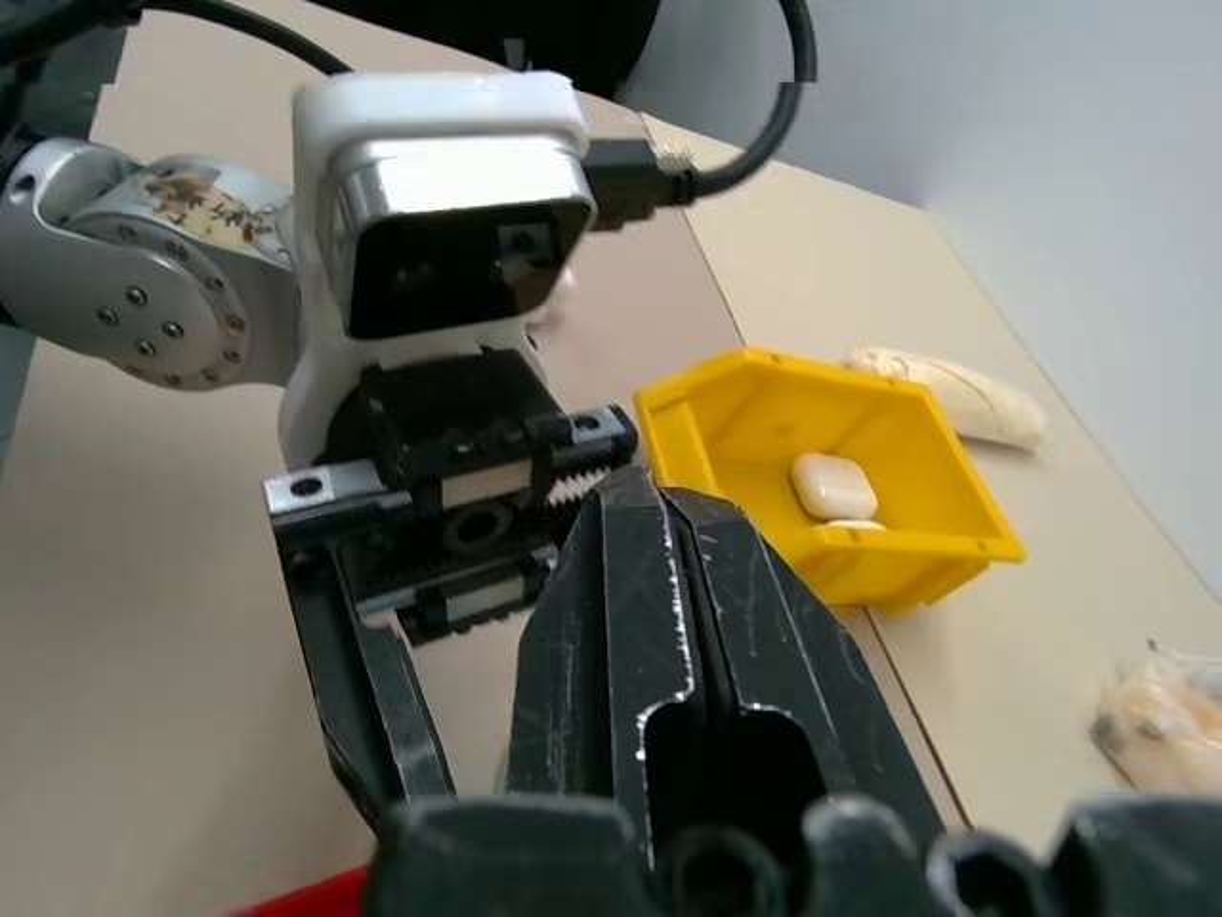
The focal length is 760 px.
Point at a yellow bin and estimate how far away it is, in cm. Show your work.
Position in the image: (722, 425)
Opposite edges: (695, 365), (980, 571)
Span in pixels = sqrt((980 - 695)**2 + (571 - 365)**2) = 352 px
Real span ~ 17.2 cm
Depth = focal length * real span / span in pixels = 760 * 17.2 / 352 = 37.1 cm
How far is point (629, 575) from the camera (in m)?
0.068
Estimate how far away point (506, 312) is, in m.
0.149
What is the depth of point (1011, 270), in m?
0.739
